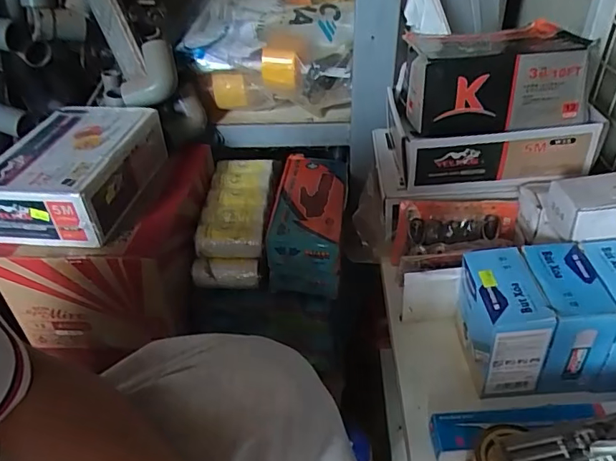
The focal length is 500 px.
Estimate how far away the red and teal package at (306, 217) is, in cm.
74.8
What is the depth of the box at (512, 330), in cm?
47.9
